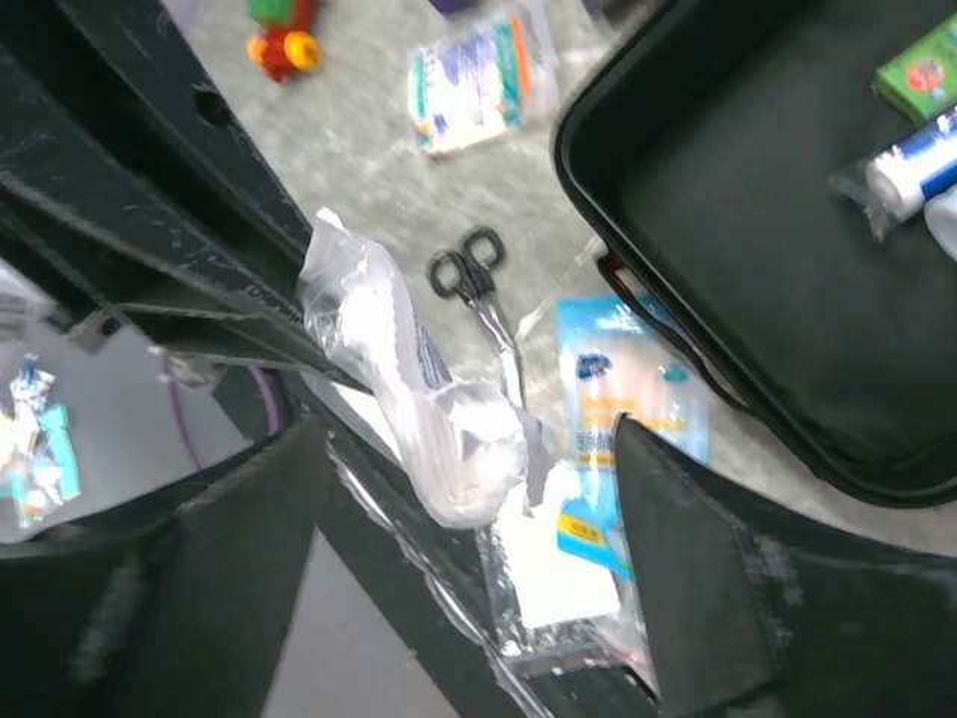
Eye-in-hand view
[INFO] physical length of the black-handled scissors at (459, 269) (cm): 6.2
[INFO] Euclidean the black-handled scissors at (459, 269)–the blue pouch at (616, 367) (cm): 13.9
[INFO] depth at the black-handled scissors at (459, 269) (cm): 43.0
